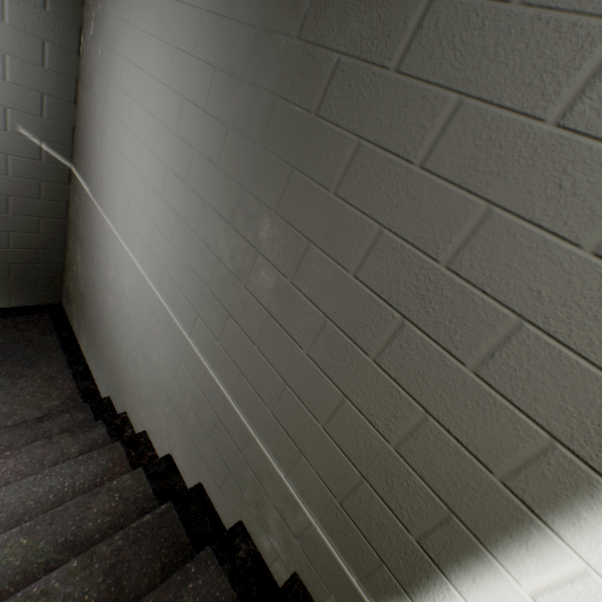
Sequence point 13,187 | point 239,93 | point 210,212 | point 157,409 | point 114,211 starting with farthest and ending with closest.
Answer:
point 13,187 → point 114,211 → point 157,409 → point 210,212 → point 239,93

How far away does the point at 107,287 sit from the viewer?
7.59ft

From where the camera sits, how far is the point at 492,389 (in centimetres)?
70

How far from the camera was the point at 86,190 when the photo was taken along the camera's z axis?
2426 millimetres

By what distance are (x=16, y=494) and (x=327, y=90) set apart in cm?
234

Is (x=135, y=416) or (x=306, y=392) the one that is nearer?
(x=306, y=392)

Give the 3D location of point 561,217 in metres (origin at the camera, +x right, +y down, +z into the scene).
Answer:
(0.52, -0.17, 0.60)

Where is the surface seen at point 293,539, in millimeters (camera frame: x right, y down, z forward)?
(-32, 954, 1204)

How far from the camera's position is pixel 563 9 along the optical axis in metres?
0.57

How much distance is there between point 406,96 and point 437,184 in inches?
9.7

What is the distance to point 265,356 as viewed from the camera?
1206mm

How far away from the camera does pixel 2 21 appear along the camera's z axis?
75.1 inches

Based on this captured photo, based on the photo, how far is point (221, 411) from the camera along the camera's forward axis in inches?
57.2

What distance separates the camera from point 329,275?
969mm

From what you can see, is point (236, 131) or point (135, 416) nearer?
point (236, 131)

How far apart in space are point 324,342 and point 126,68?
2006mm

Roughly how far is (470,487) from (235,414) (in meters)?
0.96

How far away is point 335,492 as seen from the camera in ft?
3.41

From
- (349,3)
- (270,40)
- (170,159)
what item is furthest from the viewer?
(170,159)

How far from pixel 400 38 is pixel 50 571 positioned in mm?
2299

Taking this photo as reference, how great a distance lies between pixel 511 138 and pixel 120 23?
7.40ft

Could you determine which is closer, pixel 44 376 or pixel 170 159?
pixel 170 159

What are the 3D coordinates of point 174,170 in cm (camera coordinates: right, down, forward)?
(-64, -66, 152)
